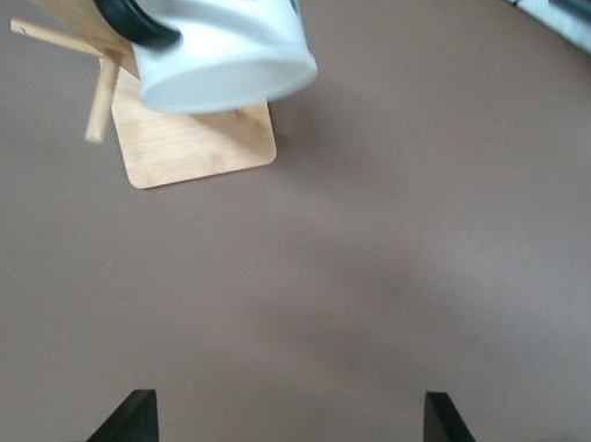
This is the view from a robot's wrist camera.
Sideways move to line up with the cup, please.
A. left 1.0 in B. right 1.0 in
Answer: A. left 1.0 in
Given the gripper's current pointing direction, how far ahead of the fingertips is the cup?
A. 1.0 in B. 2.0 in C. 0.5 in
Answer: B. 2.0 in
